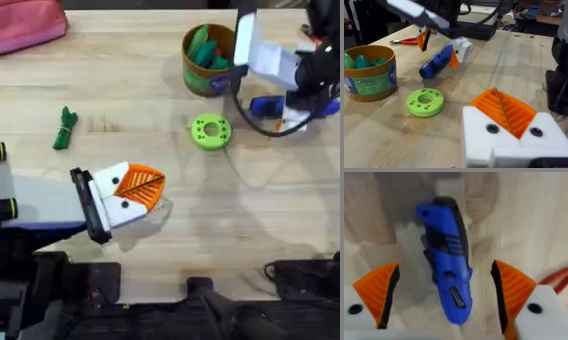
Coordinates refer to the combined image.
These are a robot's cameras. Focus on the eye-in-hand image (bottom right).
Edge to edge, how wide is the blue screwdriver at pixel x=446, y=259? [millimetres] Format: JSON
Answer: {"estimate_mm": 48}
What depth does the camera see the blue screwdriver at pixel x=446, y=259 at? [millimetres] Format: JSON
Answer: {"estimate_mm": 221}
